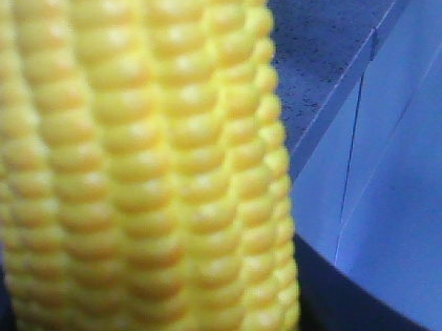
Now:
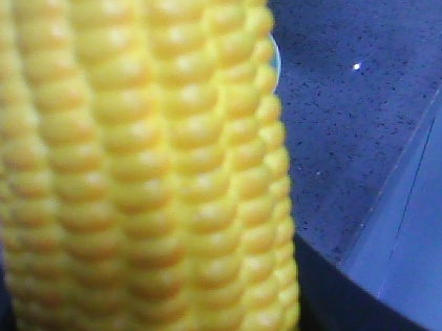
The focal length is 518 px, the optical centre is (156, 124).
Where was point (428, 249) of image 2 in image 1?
[389, 237]
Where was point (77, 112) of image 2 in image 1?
moved
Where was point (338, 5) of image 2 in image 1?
hidden
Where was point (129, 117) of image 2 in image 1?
moved
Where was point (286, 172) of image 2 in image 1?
on the gripper
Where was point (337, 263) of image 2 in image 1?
hidden
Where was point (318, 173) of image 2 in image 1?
hidden
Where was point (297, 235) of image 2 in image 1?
on the gripper
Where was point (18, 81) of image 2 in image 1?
moved
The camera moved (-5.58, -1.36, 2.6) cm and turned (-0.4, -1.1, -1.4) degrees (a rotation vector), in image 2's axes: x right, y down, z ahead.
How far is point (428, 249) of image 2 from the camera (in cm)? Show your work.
Match in image 1: (389, 237)
Lens distortion: small
Without the rotation = (389, 237) rotated by (0.4, 1.1, 1.4) degrees = (398, 240)
Disparity in x = 398 - 428 = -30 px
Pixels from centre = 398 - 156 = 242 px
Depth = (focal length * move right - pixels from centre * move ahead) / disparity = (518 * (-5.58) - 242 * 2.6) / (-30) = (-2890.44 - 629.2) / (-30) = -3519.64 / (-30) = 117.3 cm
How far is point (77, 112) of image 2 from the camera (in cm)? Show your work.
Match in image 1: it moved, so can't triangulate
Depth by eye: about 7.1 cm
